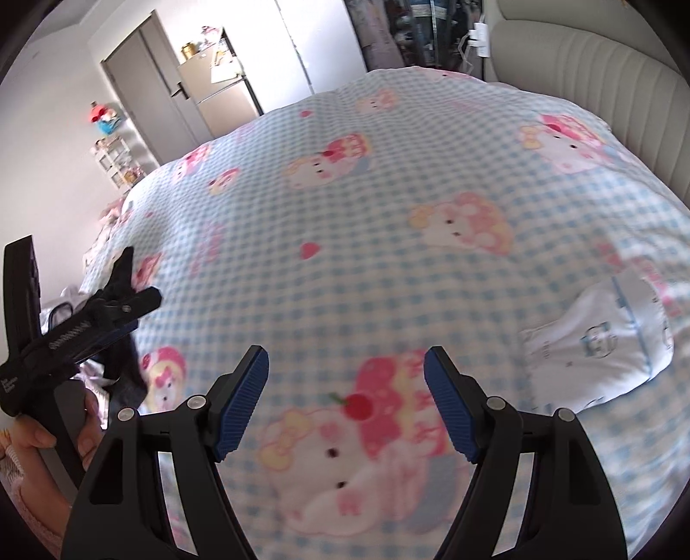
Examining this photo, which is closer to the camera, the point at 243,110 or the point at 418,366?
the point at 418,366

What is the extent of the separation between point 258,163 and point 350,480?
74.4cm

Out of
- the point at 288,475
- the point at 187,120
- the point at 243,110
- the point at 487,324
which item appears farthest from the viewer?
the point at 187,120

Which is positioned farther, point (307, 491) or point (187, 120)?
point (187, 120)

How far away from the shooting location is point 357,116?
68.3cm

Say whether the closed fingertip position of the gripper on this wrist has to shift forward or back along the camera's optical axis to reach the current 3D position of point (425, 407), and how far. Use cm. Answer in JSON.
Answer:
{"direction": "forward", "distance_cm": 10.6}

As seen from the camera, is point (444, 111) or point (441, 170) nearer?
point (441, 170)

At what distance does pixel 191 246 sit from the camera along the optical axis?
0.542m

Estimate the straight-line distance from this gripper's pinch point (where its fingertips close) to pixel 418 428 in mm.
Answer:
160

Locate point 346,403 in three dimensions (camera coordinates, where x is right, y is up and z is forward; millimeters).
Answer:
(3, -129, 260)

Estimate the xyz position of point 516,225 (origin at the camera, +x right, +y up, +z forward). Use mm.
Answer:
(250, 81, 320)

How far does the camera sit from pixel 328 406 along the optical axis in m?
0.262

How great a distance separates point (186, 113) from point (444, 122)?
2.520 meters

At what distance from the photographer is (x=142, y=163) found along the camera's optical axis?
1.939m

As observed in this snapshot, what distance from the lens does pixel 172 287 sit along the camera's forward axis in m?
0.474

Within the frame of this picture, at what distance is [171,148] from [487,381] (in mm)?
3119

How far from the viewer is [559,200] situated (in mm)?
287

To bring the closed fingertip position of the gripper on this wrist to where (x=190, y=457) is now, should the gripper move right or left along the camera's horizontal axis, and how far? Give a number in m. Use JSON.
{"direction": "left", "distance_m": 0.042}

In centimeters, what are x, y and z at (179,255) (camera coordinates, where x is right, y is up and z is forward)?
(-38.7, 6.1, 53.9)

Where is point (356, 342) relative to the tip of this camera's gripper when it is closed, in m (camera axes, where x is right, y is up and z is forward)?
(0.014, -0.034, 0.172)

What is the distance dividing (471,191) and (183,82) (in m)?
2.656

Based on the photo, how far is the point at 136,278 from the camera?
56.5cm

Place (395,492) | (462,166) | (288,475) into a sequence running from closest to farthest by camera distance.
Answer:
(395,492) → (288,475) → (462,166)

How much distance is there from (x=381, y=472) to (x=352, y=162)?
0.573 metres

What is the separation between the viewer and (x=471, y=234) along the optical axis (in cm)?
34.7

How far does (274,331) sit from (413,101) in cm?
72.0

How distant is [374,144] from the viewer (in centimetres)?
57.5
